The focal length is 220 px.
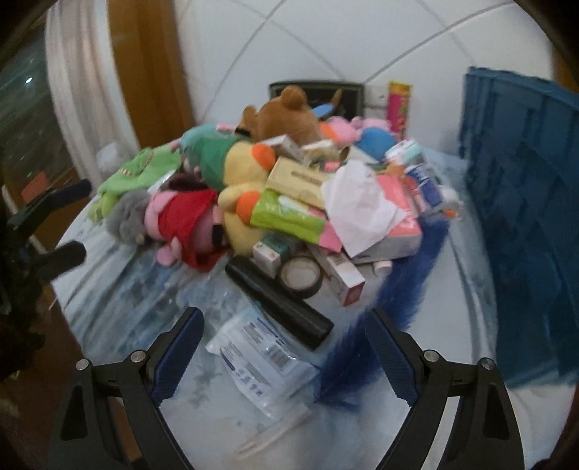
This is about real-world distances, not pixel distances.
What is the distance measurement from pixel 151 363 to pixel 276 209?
0.603 feet

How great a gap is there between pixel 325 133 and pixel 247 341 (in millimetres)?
427

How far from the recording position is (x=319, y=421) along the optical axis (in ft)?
0.546

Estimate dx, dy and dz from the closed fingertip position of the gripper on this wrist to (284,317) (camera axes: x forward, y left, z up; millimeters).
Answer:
(103, 1, -40)

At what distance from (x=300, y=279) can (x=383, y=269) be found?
10.7cm

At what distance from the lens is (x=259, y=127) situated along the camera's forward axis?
1.193 feet

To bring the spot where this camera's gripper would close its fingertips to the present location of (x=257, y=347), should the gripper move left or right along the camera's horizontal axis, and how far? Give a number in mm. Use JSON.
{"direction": "left", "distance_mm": 29}

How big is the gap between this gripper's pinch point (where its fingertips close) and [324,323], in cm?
10.9

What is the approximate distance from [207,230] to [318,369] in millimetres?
212

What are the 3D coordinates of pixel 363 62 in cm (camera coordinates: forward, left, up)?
(49.9, -25.0, 59.4)

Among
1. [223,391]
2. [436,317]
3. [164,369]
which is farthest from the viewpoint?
[436,317]

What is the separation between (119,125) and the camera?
1159 mm

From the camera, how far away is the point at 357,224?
219 mm

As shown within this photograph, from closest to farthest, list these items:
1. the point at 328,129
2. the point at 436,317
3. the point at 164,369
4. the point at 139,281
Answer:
the point at 164,369
the point at 436,317
the point at 139,281
the point at 328,129

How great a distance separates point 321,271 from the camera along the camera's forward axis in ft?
0.907

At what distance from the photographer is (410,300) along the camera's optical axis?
212 millimetres

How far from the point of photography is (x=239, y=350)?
211 millimetres

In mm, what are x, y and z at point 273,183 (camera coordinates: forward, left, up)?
(257, 14, 75)

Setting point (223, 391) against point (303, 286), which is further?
point (303, 286)

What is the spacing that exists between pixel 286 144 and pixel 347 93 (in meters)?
0.373

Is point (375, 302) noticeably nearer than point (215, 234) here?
Yes

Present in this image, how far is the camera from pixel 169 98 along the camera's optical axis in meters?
0.749

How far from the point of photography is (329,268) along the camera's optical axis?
26.2 centimetres

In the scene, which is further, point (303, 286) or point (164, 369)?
point (303, 286)

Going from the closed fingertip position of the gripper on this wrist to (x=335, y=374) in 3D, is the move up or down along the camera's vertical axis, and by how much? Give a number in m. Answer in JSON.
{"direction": "down", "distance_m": 0.088}

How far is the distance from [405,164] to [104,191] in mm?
623

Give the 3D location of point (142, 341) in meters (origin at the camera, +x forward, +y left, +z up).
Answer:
(0.234, 0.189, -0.126)
